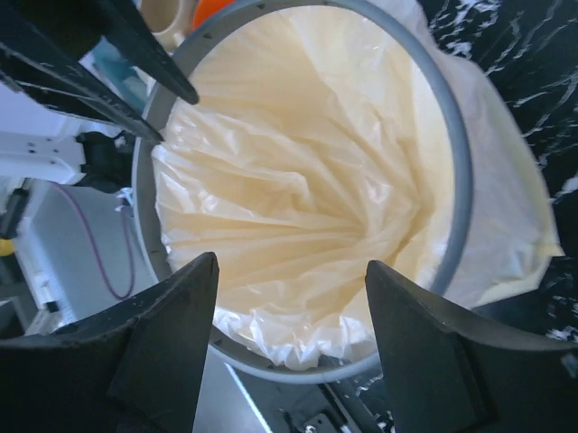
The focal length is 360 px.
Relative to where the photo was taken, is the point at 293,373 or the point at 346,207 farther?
the point at 346,207

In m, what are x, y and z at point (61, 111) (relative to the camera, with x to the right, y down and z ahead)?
(-0.141, -0.066, 0.213)

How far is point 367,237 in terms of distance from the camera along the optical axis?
392mm

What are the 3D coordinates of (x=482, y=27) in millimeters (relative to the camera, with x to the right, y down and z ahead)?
(213, -216, 391)

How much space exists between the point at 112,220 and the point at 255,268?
0.551 meters

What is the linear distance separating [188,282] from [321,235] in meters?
0.273

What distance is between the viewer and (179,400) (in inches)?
3.99

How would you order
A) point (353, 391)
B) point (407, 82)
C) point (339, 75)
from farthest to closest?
point (353, 391), point (339, 75), point (407, 82)

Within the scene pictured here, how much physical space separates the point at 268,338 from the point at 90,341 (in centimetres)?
19.0

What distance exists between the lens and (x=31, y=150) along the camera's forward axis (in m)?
0.477

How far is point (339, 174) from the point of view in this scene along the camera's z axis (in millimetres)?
368

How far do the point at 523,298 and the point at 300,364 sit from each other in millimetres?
287

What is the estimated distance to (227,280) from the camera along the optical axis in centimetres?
29.0

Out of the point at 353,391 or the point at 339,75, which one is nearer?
the point at 339,75

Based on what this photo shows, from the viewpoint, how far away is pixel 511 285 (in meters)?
0.303

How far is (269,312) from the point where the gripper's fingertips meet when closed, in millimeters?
116

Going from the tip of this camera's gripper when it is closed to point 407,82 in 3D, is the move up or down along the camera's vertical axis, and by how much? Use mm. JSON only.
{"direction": "up", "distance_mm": 105}

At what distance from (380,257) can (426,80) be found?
0.633ft

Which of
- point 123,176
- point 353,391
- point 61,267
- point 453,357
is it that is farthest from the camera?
point 61,267

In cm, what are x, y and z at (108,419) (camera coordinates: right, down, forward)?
(-3.6, 3.9, 6.8)

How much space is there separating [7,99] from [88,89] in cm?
74.5

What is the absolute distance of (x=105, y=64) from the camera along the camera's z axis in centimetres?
63.4

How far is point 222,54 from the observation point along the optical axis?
265mm

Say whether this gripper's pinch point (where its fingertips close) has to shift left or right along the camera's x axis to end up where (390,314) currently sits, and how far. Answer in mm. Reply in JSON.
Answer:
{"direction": "right", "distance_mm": 33}

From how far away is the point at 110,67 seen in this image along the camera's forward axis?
0.636 meters

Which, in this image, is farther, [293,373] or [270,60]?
[270,60]

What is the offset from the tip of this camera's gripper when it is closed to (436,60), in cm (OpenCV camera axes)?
(7.6, -10.2, 3.1)
